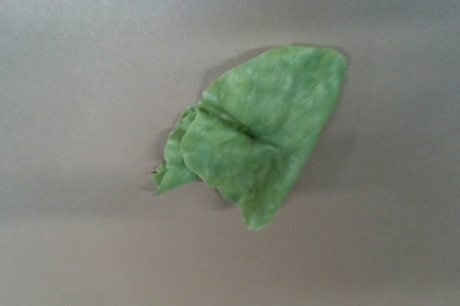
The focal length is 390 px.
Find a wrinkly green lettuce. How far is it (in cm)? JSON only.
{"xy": [245, 141], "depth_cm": 24.0}
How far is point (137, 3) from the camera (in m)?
0.220
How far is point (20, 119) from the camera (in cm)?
25.7
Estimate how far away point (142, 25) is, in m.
0.225
